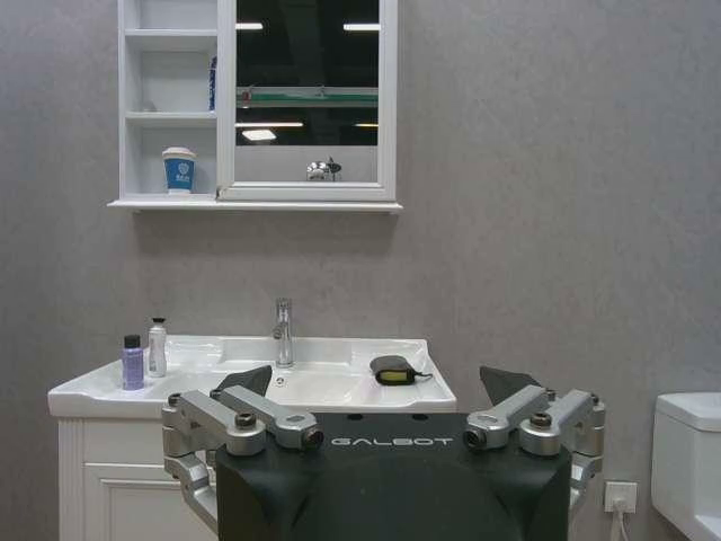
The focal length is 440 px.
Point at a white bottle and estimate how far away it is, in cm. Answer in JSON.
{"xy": [156, 337], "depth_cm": 110.3}
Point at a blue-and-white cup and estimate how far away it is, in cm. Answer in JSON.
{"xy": [178, 158], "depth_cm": 119.9}
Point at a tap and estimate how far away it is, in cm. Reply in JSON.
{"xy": [284, 329], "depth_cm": 122.6}
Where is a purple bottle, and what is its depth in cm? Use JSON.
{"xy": [133, 369], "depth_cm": 100.1}
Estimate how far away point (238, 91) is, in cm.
119.9
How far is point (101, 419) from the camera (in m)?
0.857
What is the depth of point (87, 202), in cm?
131.6
